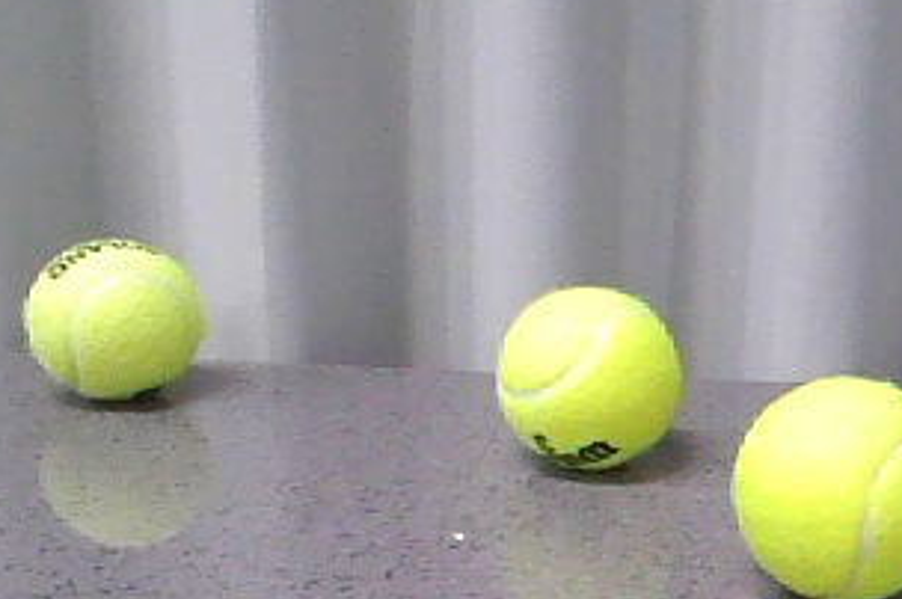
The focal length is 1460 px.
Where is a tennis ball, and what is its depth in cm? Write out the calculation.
Location: (850, 467)
Edge pixels: (799, 387), (901, 591)
Span in the image = √((901 - 799)² + (591 - 387)²) = 228 px
Physical span ≈ 6.5 cm
Depth = focal length · physical span / span in the image = 1460 · 6.5 / 228 = 41.6 cm
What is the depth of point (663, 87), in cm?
65.2
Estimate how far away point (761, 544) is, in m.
0.416
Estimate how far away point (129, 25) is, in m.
0.657
